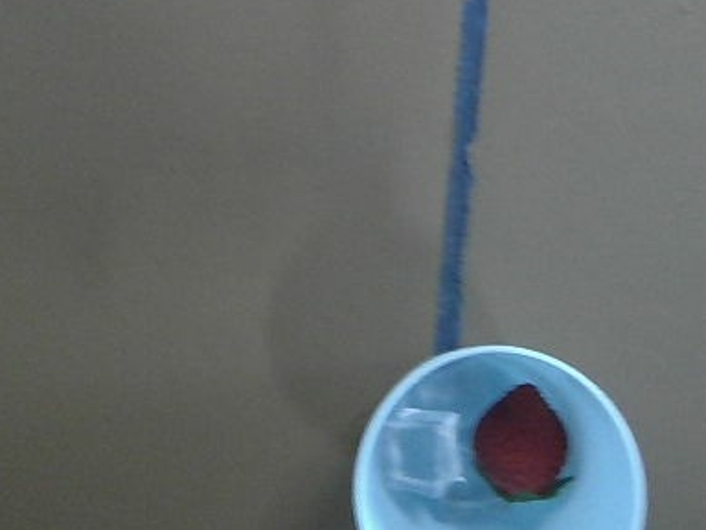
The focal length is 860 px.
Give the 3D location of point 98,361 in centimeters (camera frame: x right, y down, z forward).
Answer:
(-9.2, 3.5, 32.3)

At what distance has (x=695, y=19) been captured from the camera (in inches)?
12.33

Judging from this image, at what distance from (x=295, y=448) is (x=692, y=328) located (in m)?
0.153

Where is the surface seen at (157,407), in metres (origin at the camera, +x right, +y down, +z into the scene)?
(-0.071, 0.051, 0.322)

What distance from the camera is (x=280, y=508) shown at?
1.050 feet

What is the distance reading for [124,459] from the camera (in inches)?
12.70

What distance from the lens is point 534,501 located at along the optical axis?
12.07 inches

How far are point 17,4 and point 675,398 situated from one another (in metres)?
0.286

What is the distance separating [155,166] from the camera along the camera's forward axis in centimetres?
32.2

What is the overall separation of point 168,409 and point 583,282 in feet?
0.523

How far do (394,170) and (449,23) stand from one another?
6.0 centimetres

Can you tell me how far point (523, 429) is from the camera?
30.8cm

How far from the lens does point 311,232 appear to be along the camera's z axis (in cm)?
32.0

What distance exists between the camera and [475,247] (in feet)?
1.041

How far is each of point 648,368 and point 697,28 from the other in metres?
0.131

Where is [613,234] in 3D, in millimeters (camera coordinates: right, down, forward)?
(98, -11, 315)

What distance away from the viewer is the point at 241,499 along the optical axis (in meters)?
0.321

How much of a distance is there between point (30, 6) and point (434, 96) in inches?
6.08
